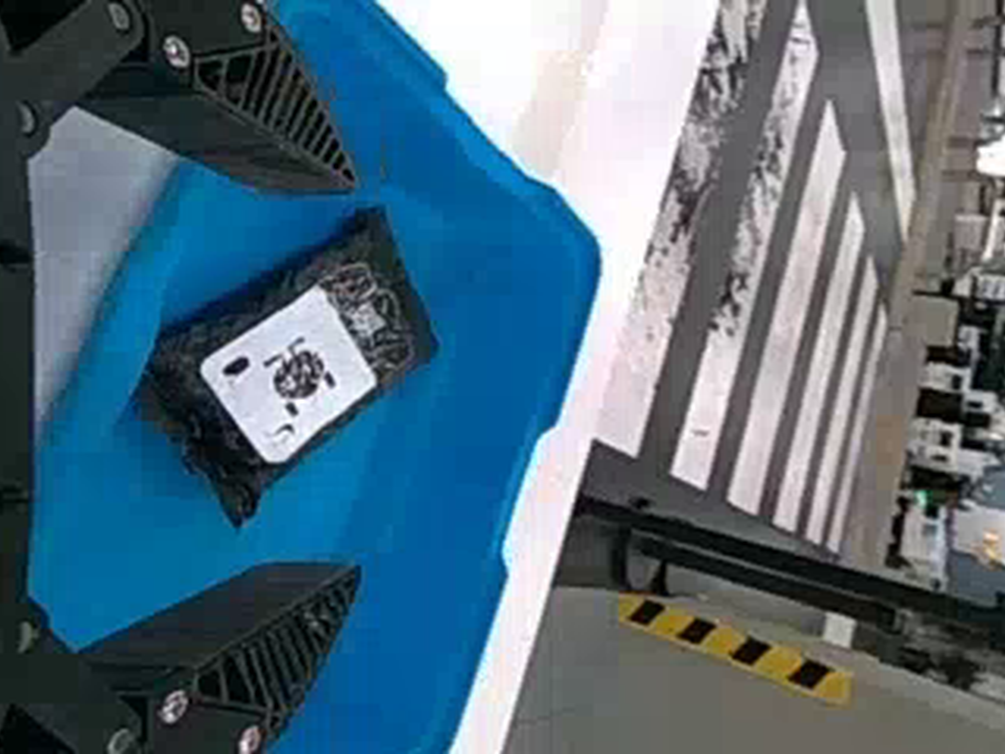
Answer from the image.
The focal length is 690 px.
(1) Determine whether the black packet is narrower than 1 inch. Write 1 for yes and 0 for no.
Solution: 0
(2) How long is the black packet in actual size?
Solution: My estimate is 5.1 inches.
